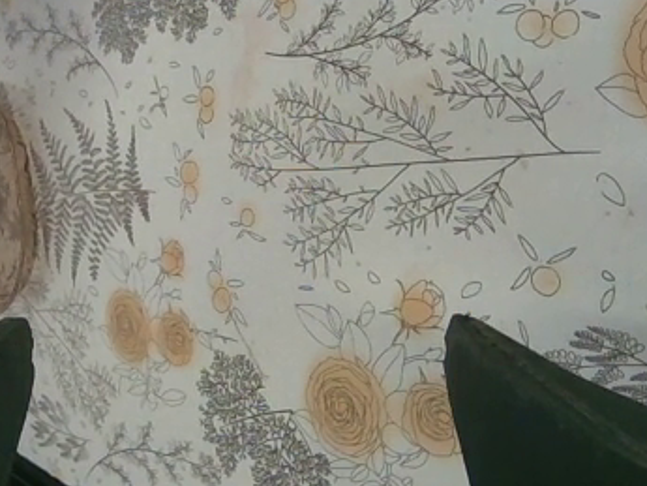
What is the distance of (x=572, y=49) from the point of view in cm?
22.0

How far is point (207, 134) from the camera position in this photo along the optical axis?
0.328 meters

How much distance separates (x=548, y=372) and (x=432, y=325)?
0.148 meters

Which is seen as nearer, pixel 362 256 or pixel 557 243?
pixel 557 243

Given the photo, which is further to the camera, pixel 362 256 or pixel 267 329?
pixel 267 329

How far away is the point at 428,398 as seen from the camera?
26.5 cm

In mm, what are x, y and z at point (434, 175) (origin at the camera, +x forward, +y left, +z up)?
(254, -37, 23)

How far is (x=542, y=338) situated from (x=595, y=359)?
0.64 inches

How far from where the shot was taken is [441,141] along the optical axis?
251 mm

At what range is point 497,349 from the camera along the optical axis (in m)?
0.124

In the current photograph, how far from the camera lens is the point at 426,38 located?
0.823ft

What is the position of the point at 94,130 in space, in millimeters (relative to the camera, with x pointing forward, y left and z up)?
(388, 124, 61)

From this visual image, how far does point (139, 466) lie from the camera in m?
0.389

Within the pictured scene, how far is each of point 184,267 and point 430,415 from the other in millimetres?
141

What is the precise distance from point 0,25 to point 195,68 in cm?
19.8

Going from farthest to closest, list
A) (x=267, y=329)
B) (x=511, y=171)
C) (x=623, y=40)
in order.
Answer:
(x=267, y=329), (x=511, y=171), (x=623, y=40)

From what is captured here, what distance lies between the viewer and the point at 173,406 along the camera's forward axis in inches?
14.31

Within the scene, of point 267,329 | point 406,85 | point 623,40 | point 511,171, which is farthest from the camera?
point 267,329

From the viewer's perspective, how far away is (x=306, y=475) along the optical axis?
0.307 m

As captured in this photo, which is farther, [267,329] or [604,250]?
[267,329]

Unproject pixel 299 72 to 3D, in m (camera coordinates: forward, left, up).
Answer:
(0.289, 0.010, 0.067)

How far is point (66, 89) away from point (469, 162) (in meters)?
0.256

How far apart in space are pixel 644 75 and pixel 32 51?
1.130 feet
